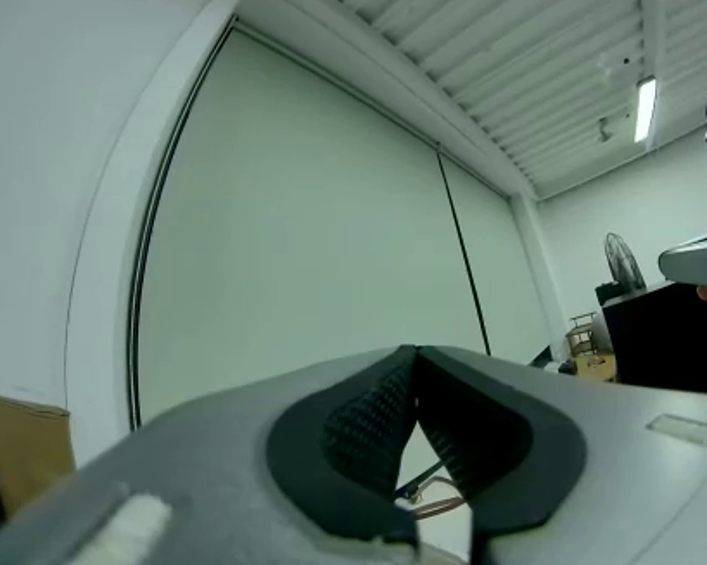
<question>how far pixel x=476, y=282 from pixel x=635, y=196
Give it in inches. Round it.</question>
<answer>129in or so.</answer>
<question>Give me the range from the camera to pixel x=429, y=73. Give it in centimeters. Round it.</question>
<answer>151cm from the camera.</answer>
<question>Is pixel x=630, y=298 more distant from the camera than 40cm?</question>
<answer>Yes</answer>
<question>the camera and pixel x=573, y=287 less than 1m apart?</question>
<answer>No</answer>
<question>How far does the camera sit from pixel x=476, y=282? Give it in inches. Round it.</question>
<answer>Looks like 68in.</answer>
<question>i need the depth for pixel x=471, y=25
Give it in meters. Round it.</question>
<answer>Close to 1.06m.</answer>
